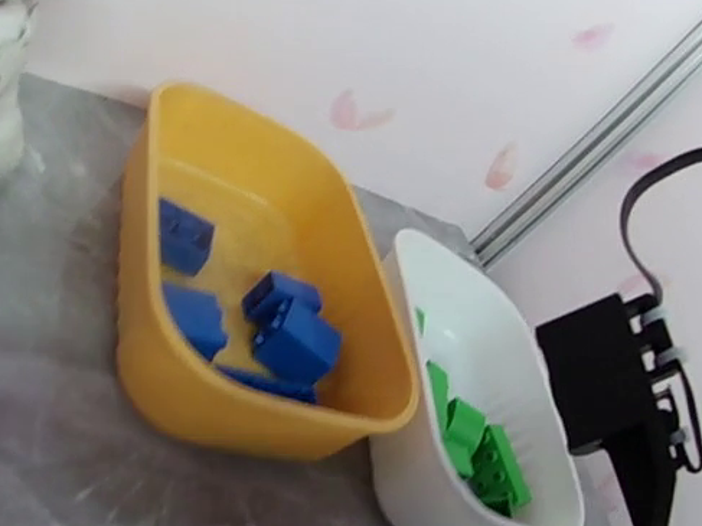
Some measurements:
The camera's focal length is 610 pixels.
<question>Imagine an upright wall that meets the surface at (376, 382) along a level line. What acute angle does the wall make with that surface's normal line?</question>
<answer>86°</answer>
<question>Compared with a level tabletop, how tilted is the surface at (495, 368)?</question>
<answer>80°</answer>
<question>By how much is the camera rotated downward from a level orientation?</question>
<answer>28°</answer>
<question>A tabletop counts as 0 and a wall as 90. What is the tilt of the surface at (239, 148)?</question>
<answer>84°</answer>
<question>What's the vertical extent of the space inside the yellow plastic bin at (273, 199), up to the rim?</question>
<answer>62 mm</answer>
